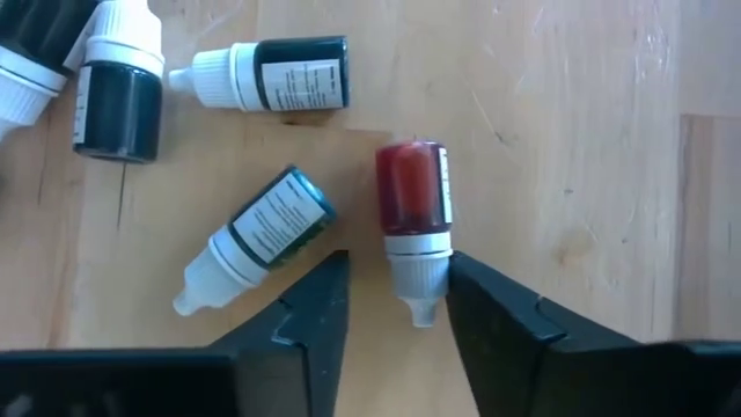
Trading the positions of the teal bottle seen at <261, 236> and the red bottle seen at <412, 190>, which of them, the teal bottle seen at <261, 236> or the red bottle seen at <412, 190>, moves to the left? the red bottle
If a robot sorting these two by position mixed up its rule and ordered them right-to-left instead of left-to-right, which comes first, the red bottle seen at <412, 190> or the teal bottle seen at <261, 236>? the red bottle
